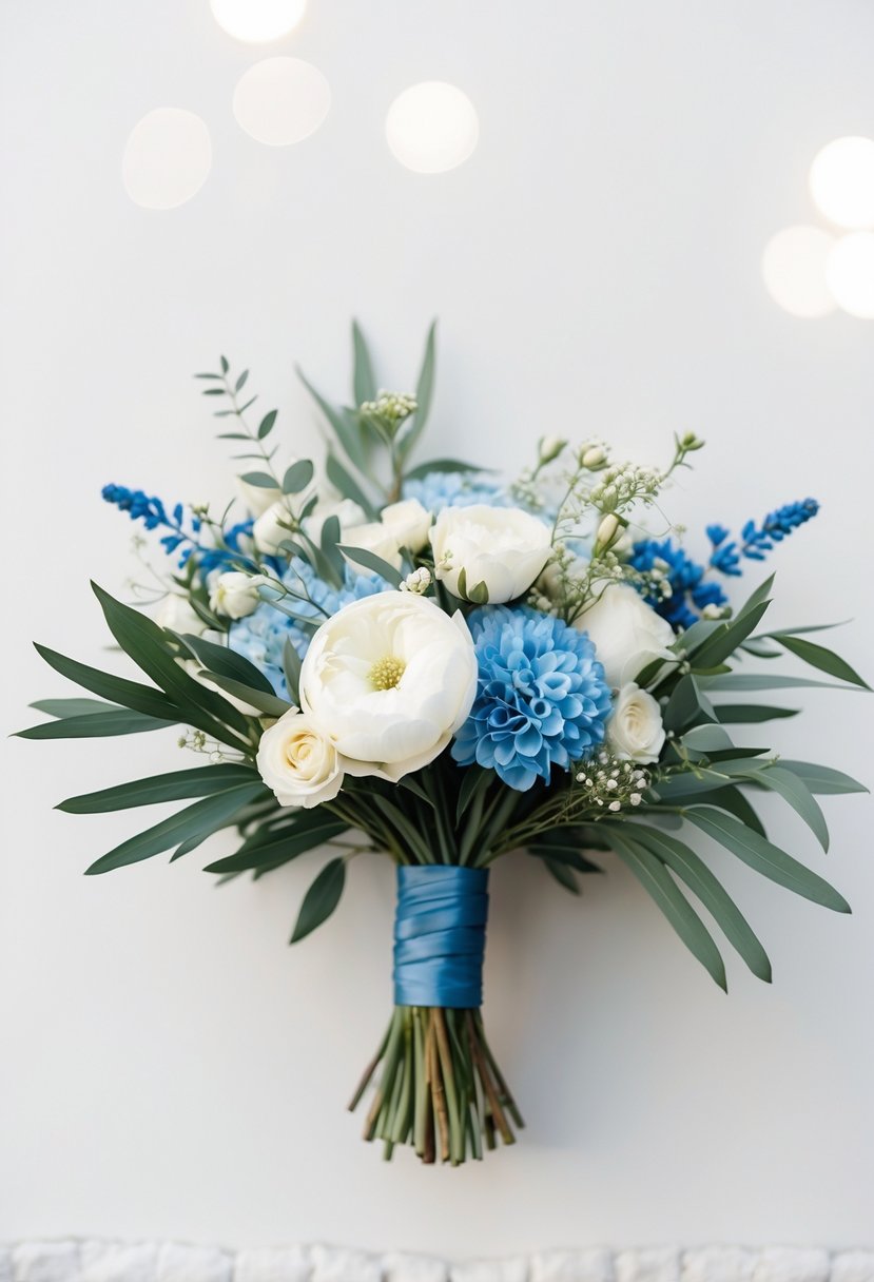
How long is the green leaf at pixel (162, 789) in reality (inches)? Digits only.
3.9
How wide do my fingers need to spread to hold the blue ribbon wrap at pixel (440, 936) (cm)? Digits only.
4.6
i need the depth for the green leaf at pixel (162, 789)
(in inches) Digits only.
28.3
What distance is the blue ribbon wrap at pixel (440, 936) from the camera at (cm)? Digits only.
75.3
